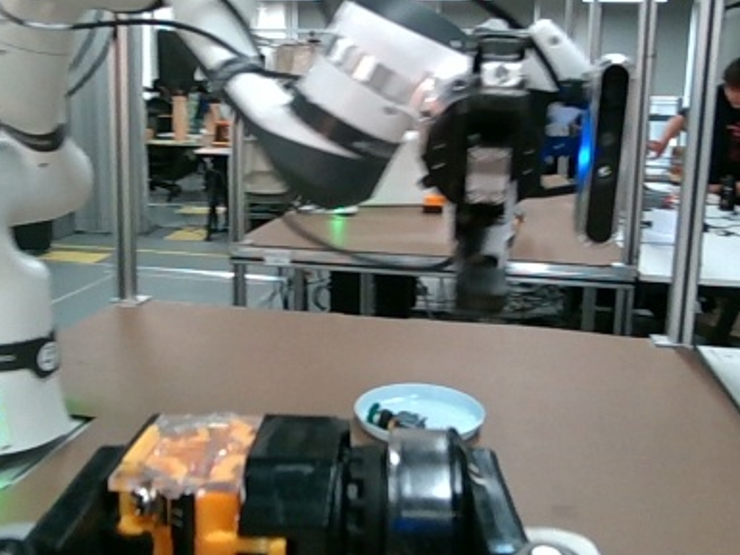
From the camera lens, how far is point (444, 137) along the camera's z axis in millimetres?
497

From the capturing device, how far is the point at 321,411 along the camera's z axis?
111.8cm

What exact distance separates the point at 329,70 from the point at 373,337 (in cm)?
95.5

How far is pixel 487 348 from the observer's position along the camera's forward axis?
1.425 m

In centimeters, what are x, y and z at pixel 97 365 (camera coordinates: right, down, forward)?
(-46.5, 14.9, 126.8)

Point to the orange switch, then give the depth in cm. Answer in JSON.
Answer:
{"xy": [200, 517], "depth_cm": 13.3}

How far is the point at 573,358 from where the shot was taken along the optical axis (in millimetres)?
1381

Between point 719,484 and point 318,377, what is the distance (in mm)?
608

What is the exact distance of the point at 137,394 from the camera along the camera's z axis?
1157mm

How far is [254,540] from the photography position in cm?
13.3

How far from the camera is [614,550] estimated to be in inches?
31.91

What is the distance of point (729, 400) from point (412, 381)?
50.7cm

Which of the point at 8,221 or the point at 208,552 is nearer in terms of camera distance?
the point at 208,552

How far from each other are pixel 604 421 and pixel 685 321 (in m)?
0.472

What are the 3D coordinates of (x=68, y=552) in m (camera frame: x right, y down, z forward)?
(-0.048, 0.044, 0.121)

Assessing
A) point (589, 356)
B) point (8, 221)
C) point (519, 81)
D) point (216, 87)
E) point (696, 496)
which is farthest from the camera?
point (589, 356)

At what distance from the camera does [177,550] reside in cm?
13.3
